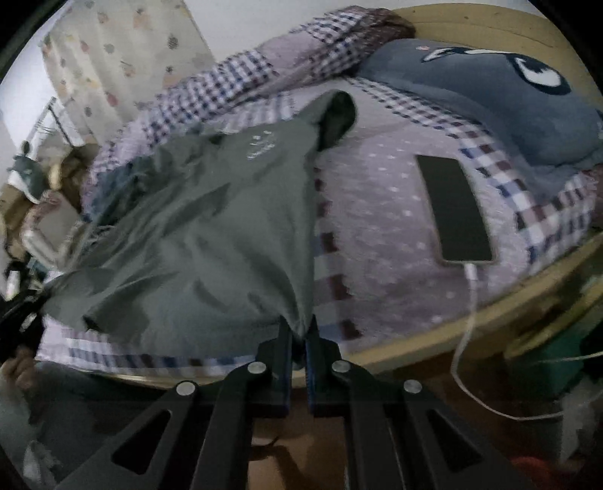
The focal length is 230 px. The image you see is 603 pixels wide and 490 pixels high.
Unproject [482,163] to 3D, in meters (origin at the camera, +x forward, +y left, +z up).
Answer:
(0.246, -0.283, 0.149)

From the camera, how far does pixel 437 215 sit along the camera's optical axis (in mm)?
225

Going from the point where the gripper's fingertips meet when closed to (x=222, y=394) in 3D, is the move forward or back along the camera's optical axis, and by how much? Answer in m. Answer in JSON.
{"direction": "back", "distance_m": 0.064}

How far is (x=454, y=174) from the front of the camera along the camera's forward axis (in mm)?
245

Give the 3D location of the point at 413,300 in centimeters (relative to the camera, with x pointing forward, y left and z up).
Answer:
(21.4, -11.9, -4.0)

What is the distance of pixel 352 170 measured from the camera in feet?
0.970

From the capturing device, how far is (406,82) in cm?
47.8

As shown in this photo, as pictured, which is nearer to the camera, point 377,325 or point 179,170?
point 377,325

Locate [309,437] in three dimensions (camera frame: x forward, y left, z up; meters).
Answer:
(0.512, -0.036, -0.488)

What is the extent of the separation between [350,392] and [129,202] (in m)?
0.584

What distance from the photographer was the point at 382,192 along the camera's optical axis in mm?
260

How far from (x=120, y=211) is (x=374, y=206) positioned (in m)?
0.546

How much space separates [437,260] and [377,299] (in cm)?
7.8

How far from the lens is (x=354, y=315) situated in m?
0.220

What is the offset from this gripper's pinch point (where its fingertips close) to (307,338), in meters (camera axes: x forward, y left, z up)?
(-0.026, -0.004, 0.001)

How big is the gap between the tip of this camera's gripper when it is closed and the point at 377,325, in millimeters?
125

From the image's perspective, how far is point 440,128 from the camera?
315 mm

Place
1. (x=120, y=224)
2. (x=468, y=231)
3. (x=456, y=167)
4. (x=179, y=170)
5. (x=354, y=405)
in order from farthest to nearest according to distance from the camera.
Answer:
1. (x=179, y=170)
2. (x=120, y=224)
3. (x=456, y=167)
4. (x=468, y=231)
5. (x=354, y=405)

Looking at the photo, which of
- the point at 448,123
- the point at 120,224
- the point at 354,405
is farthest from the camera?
the point at 120,224

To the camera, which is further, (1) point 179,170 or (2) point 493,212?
(1) point 179,170

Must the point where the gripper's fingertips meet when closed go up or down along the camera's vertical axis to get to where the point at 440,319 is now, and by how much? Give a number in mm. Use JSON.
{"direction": "down", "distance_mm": 27}

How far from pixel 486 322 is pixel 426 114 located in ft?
1.518

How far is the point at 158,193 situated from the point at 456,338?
0.576 m

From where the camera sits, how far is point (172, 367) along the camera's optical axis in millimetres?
265

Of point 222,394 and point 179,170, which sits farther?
point 179,170

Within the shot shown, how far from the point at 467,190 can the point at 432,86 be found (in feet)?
1.218

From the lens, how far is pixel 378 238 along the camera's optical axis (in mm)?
232
